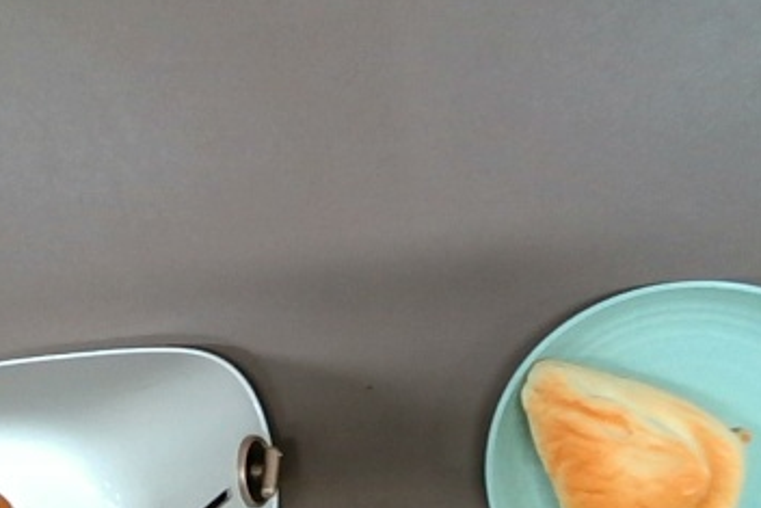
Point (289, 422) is 0.000 m above the tabletop.
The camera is 0.432 m above the tabletop.
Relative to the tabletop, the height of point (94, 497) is 0.158 m.
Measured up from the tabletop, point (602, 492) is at 0.045 m.
